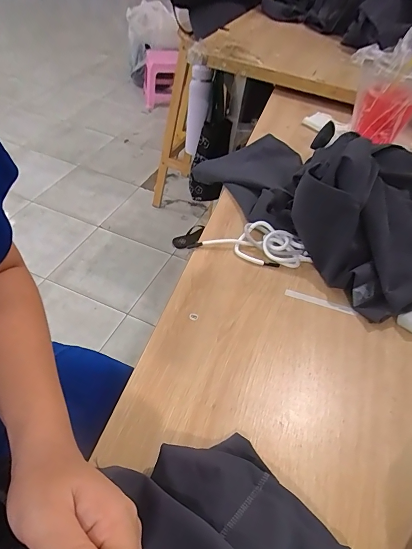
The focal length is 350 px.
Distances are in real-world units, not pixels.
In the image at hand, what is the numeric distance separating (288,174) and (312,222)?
0.186m

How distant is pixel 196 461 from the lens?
0.281 metres

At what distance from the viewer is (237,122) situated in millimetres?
1330

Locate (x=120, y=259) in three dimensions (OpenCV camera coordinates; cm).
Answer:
(-39.9, -5.1, 161.4)

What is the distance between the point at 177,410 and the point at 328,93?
0.865 meters

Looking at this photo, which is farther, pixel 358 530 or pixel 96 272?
pixel 96 272

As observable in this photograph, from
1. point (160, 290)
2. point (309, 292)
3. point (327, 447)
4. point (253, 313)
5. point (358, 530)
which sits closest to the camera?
point (358, 530)

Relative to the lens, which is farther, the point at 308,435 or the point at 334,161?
the point at 334,161

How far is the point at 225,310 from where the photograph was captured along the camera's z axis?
0.455 m

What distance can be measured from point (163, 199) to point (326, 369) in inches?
67.34

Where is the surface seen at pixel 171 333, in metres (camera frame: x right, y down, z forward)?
(-0.043, 0.076, 0.418)

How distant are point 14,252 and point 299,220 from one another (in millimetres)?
384

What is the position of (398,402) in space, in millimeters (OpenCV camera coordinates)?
(217, 148, 389)

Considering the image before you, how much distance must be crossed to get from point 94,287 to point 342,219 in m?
1.173

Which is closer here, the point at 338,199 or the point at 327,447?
the point at 327,447

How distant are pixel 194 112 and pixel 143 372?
1.094 m

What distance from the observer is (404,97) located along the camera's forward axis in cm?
72.7

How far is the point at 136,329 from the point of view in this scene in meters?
1.333

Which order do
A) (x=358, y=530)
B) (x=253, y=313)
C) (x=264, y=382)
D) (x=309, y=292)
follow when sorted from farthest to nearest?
(x=309, y=292), (x=253, y=313), (x=264, y=382), (x=358, y=530)

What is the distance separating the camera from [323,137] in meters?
0.599

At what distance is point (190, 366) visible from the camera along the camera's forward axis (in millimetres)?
388

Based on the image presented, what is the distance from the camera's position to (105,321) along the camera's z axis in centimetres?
135.0

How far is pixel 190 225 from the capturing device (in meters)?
1.823
